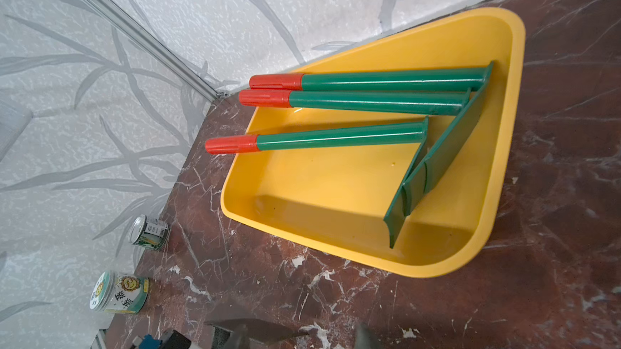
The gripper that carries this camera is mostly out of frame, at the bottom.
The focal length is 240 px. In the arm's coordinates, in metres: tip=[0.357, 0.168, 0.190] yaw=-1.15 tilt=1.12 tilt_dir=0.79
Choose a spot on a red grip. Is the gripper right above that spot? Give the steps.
Red grip: pixel (240, 143)
Where the gripper would land: (421, 344)
Error right in the picture ≈ -0.184 m
Error up in the picture ≈ 0.257 m
Picture right, in the arm's axes = (cos(yaw), sin(yaw)) = (cos(-1.15), sin(-1.15)) = (0.408, -0.913)
Picture up, in the arm's axes = (-sin(yaw), cos(yaw)) = (0.913, 0.408)
Move = error right × picture right + error up × picture up = -0.184 × (0.408, -0.913) + 0.257 × (0.913, 0.408) = (0.160, 0.273) m
Target = tip + move = (0.357, 0.168) + (0.160, 0.273) = (0.517, 0.441) m
Length of the move = √(0.160² + 0.273²) = 0.316 m
Lined up (within 0.02 m)? 0.316 ≥ 0.02, so no
